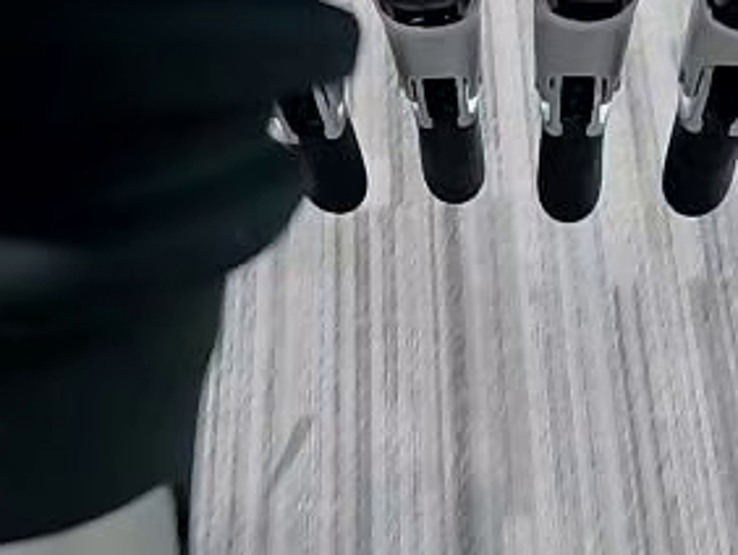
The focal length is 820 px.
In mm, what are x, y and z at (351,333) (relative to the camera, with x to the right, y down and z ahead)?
(-11, 39, 576)

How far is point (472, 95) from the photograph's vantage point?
158 mm

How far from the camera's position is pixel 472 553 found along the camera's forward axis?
49.3 cm

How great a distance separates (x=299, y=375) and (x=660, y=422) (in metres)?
0.243

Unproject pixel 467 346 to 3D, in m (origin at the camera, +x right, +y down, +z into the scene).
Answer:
(0.066, 0.046, 0.556)

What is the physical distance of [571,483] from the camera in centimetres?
50.1

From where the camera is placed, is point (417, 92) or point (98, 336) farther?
point (417, 92)

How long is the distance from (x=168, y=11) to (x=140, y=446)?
0.030m

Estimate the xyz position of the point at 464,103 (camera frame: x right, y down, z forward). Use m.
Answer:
(0.018, -0.032, 0.157)

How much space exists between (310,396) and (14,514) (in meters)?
0.506

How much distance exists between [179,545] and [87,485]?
16 mm

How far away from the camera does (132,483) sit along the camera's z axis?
6.6 cm

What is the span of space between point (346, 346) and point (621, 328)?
188mm

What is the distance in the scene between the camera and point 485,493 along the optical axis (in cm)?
50.9

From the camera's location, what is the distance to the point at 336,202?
17.8 centimetres

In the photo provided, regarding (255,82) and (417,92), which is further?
(417,92)

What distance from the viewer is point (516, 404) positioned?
1.741 feet

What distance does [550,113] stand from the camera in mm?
163

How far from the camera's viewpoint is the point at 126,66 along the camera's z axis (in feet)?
0.182

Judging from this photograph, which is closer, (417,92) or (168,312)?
(168,312)

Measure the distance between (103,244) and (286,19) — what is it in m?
0.021
